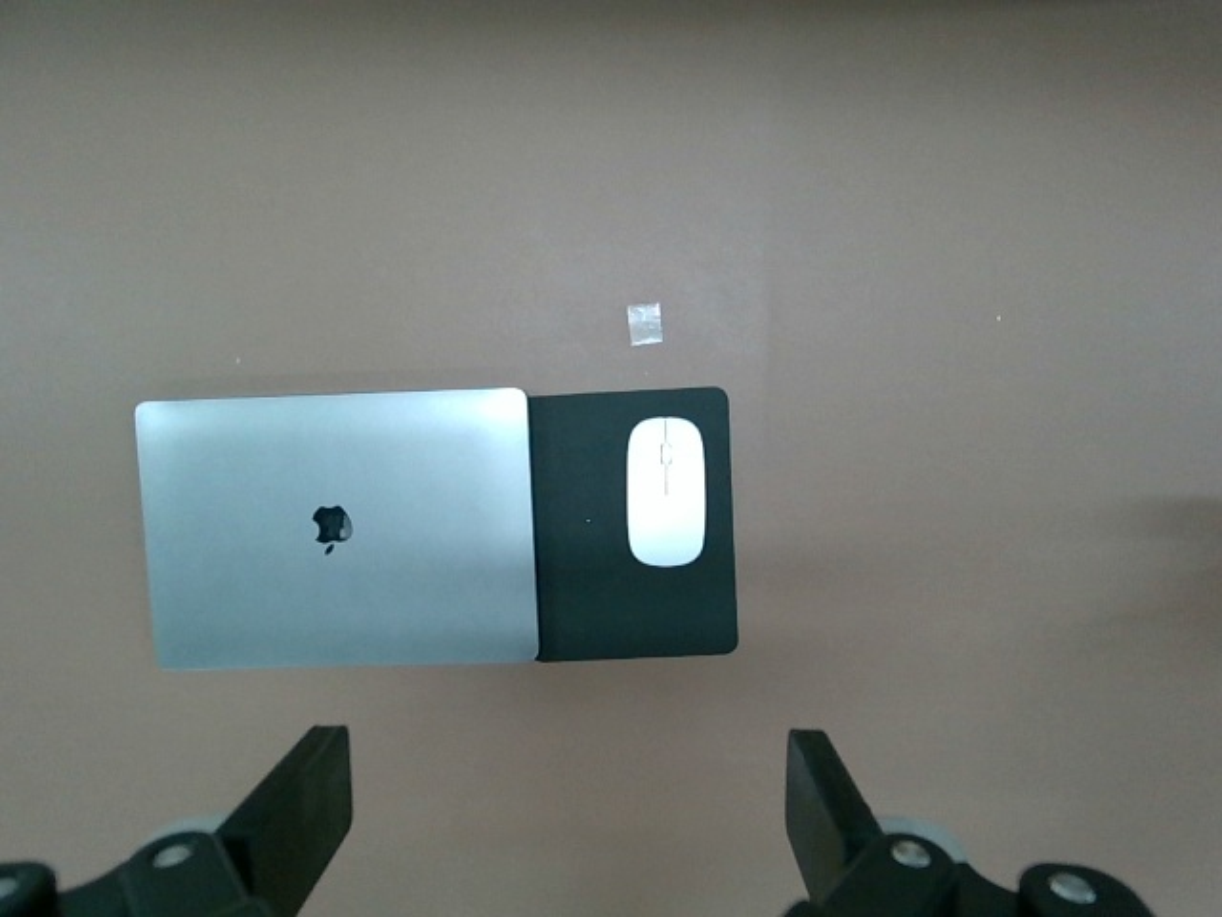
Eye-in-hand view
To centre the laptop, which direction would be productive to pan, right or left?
left
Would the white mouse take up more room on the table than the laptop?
no
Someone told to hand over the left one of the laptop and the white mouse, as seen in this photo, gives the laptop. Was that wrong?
no
